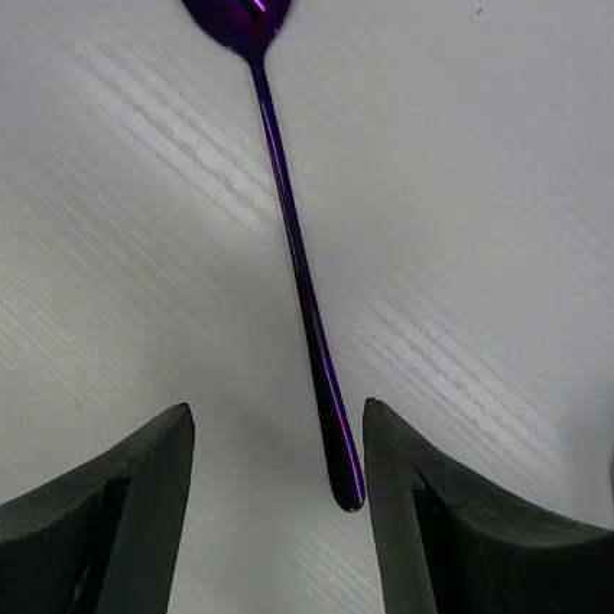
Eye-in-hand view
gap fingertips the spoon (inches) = 4.8
